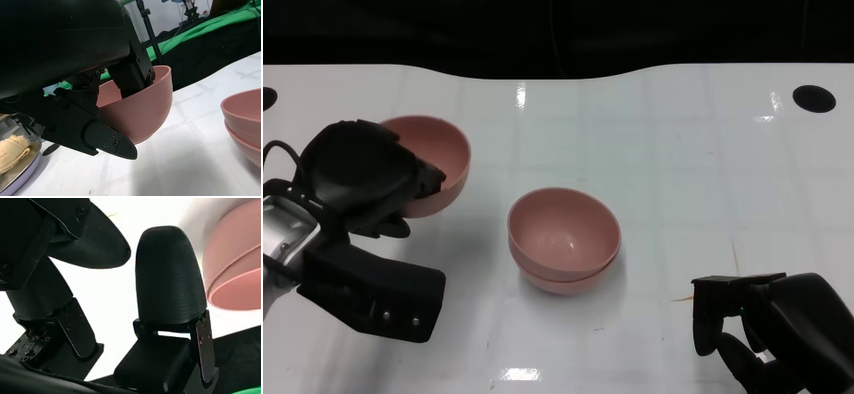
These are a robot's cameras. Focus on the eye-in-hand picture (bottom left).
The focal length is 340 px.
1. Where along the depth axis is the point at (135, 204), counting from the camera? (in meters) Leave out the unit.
0.259
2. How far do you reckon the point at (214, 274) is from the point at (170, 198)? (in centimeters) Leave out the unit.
7.1
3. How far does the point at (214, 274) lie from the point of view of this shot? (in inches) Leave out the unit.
11.1
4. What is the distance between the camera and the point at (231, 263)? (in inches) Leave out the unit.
10.5
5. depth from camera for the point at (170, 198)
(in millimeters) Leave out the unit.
263
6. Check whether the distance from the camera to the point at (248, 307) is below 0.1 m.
No
